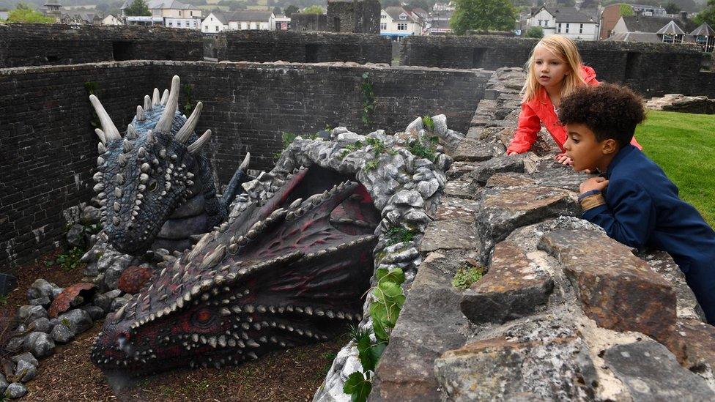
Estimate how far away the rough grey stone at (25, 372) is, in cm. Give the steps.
Opposite edges: (14, 371), (37, 371)
True size ≈ 20.9 cm
Apparent size = 37 - 14 = 23 px
Focal length ≈ 580 px
Depth = focal length · true size / apparent size = 580 · 20.9 / 23 = 527.0 cm
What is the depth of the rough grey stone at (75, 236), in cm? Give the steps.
Opposite edges: (76, 223), (76, 246)
True size ≈ 38.1 cm
Apparent size = 246 - 223 = 23 px
Depth = focal length · true size / apparent size = 580 · 38.1 / 23 = 960.8 cm
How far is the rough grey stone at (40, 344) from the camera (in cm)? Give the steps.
Opposite edges: (24, 345), (55, 345)
True size ≈ 30.6 cm
Apparent size = 55 - 24 = 31 px
Depth = focal length · true size / apparent size = 580 · 30.6 / 31 = 572.5 cm
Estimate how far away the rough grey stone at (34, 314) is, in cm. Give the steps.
Opposite edges: (17, 317), (44, 308)
True size ≈ 32.7 cm
Apparent size = √((44 - 17)² + (317 - 308)²) = 28 px
Depth = focal length · true size / apparent size = 580 · 32.7 / 28 = 677.4 cm
